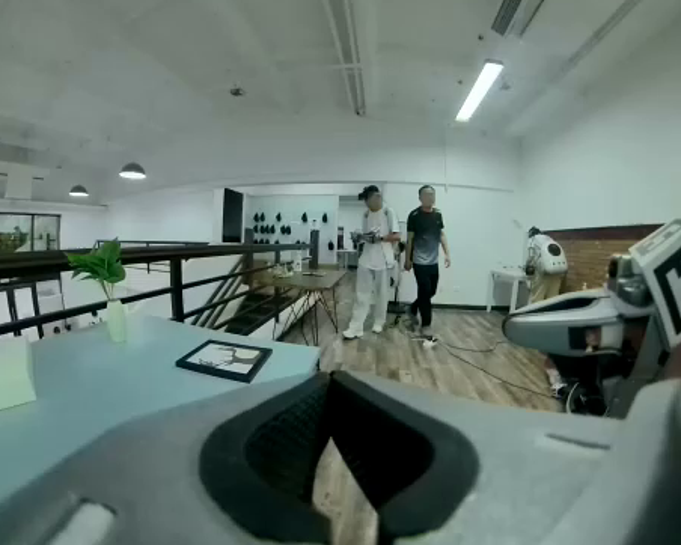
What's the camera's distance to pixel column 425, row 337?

About 2.67 m

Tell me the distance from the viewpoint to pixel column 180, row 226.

About 4.60 m

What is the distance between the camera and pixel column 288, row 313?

About 3.05 m

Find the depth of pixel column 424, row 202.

About 2.61 m

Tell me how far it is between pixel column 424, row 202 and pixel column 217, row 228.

About 4.44 m

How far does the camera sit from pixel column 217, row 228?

About 4.82 m

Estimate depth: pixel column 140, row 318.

About 0.70 m

